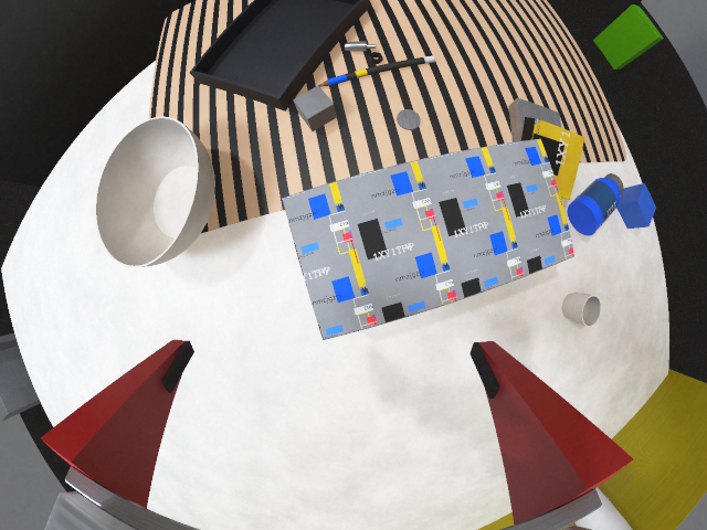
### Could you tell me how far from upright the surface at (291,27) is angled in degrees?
about 90°

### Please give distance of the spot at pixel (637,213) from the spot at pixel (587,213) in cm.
about 12 centimeters

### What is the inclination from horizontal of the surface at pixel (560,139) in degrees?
about 30°

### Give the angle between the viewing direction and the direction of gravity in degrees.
about 2°

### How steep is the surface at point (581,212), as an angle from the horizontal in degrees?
about 90°

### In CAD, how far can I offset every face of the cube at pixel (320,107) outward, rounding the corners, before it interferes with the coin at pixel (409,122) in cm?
about 6 centimeters

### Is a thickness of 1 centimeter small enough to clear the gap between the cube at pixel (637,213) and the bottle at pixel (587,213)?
yes

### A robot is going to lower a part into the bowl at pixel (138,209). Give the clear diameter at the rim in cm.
about 13 centimeters

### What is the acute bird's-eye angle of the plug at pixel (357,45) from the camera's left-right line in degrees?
about 0°

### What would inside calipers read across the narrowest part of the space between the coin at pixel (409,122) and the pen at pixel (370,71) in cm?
about 5 centimeters

